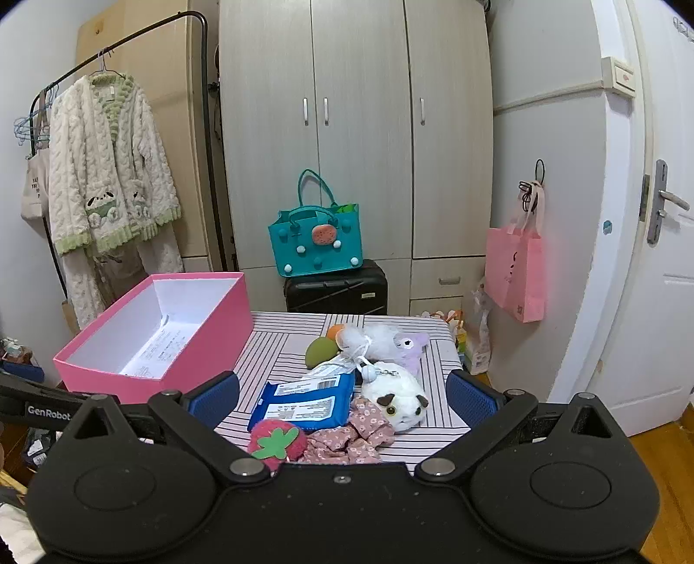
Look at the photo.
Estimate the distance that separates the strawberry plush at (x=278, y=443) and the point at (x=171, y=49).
150 cm
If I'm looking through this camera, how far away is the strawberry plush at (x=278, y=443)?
31 cm
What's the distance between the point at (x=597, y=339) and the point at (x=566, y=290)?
17 cm
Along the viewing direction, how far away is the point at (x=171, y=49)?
91 cm
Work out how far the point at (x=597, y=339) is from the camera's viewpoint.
70 cm
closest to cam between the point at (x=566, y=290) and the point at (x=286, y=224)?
the point at (x=566, y=290)
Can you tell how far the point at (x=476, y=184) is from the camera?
116 cm
